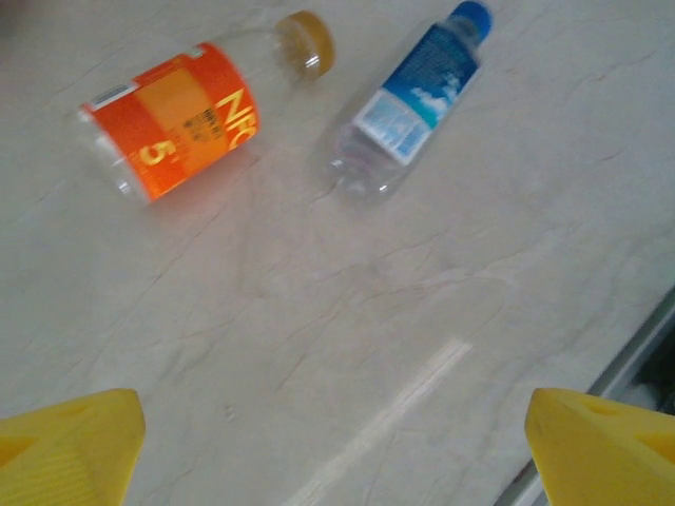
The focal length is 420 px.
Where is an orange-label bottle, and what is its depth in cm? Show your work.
Position in the image: (186, 111)
Endpoints: (120, 152), (238, 74)
Span in pixels = sqrt((238 - 120)^2 + (152 - 74)^2) = 141 px
Physical span: about 7.3 cm
Depth = focal length * physical span / span in pixels = 420 * 7.3 / 141 = 21.7 cm
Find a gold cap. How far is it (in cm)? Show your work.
Position in the image: (310, 34)
Endpoints: (294, 51), (329, 33)
Span in pixels = sqrt((329 - 294)^2 + (51 - 33)^2) = 39 px
Physical span: about 2.4 cm
Depth = focal length * physical span / span in pixels = 420 * 2.4 / 39 = 25.8 cm
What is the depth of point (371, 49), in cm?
30.7
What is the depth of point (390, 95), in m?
0.242
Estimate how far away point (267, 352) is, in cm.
25.6
